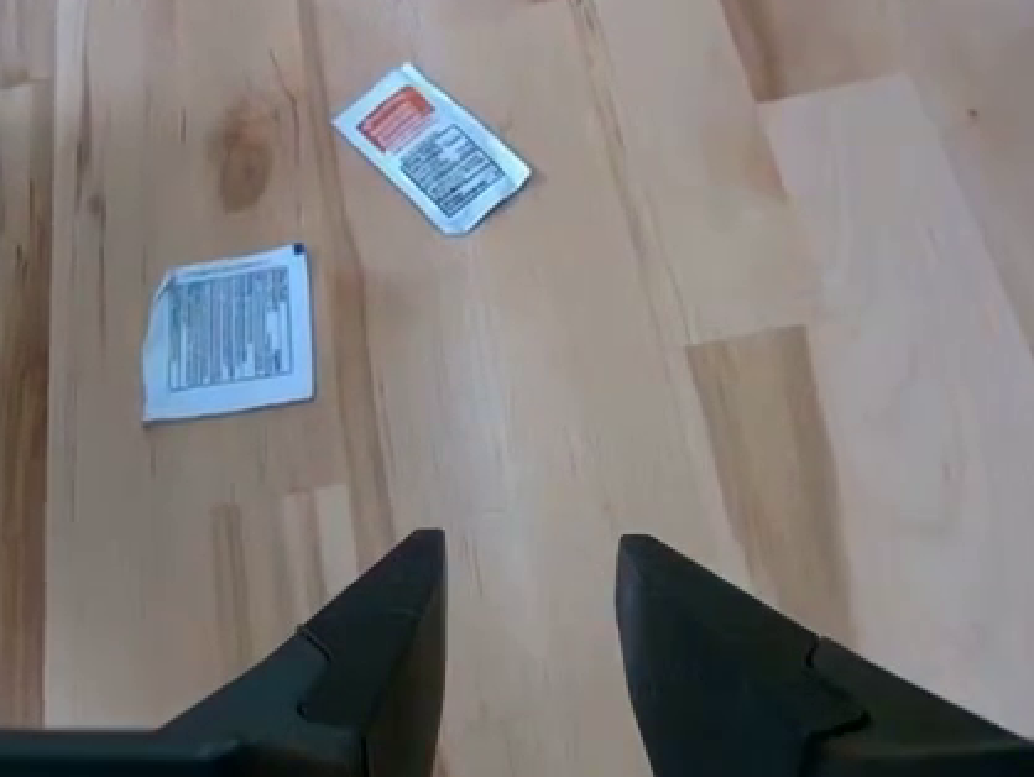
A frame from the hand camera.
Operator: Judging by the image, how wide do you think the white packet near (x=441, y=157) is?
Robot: I'd put it at 3.2 centimeters.
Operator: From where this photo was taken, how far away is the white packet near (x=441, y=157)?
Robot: It's 24.3 centimeters away.
